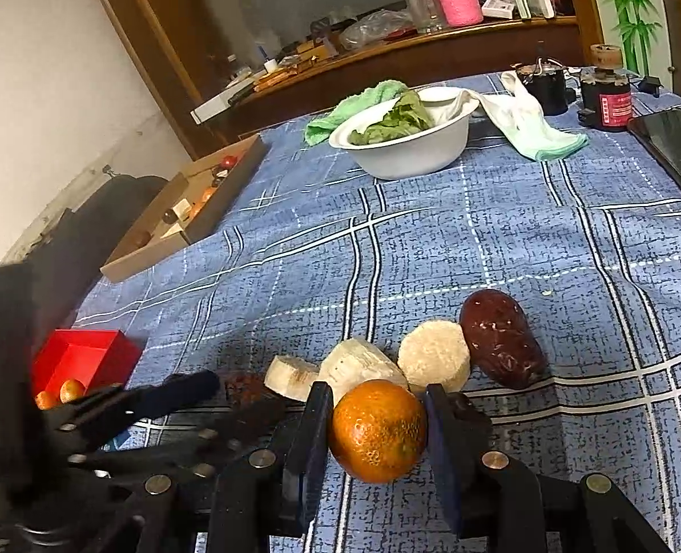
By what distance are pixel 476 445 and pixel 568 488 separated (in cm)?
2.8

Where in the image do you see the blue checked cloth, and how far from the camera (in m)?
(636,307), 0.128 m

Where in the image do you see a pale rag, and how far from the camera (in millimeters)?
(528, 128), 272 millimeters

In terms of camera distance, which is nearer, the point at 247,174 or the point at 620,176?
the point at 620,176

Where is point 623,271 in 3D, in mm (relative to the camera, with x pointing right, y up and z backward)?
(157, 6, -150)

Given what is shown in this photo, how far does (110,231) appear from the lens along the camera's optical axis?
1129 millimetres

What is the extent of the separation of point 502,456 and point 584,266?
14.6 centimetres

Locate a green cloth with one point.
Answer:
(345, 110)

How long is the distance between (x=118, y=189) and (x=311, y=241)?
1.264 m

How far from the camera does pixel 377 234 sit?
26.1 cm

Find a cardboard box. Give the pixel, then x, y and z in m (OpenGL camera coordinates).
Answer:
[191,219], at (-0.199, 0.078, -0.435)

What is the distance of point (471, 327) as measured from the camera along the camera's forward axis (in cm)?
14.7

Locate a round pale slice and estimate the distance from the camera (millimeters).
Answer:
(435, 356), 147 millimeters

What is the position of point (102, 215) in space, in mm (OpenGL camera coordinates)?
(-924, 250, -1116)

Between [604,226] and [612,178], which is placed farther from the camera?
[612,178]

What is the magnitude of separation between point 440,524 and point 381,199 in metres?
0.242

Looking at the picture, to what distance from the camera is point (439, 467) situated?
0.080 m

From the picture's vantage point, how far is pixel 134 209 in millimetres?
1196

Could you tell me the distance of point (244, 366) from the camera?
0.228m

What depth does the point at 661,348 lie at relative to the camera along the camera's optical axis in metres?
0.108

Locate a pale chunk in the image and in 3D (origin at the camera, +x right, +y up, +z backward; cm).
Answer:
(359, 364), at (0.8, -3.8, -14.8)

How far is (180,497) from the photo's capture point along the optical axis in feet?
0.210
